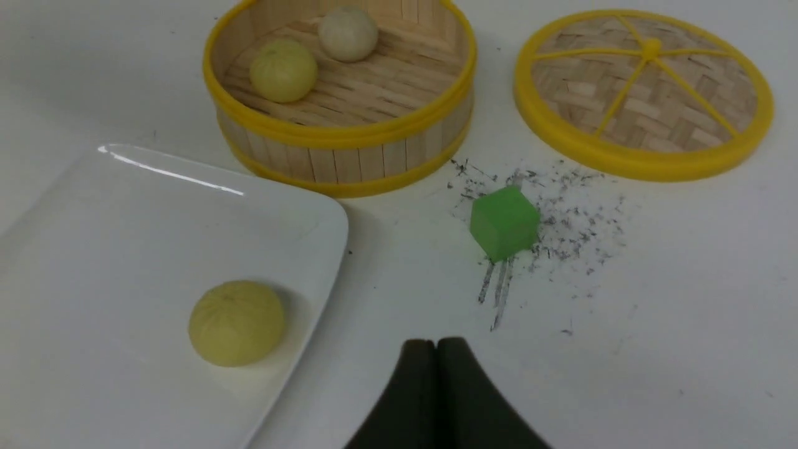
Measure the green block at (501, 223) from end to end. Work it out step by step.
Real size ≈ 4.9 cm
Edge pixels: (474, 236), (535, 209)
Apparent size = √((535 − 474)² + (236 − 209)²) = 67 px
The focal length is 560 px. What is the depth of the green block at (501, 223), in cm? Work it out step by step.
Depth = focal length × real size / apparent size = 560 × 4.9 / 67 = 41.0 cm
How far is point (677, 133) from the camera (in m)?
0.46
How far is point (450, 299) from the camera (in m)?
0.39
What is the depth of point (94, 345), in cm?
36.1
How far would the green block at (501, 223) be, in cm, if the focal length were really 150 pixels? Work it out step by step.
Depth = focal length × real size / apparent size = 150 × 4.9 / 67 = 11.0 cm
